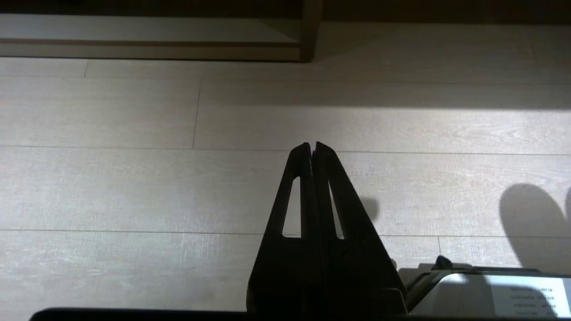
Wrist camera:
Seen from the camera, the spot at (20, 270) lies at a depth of 24.4 inches.
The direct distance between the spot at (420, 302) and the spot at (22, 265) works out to 31.0 inches.
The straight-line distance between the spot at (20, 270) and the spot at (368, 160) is 31.8 inches.
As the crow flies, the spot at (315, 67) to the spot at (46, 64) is 27.8 inches.
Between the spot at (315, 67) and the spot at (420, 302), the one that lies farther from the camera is the spot at (315, 67).
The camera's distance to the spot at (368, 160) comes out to 27.1 inches.
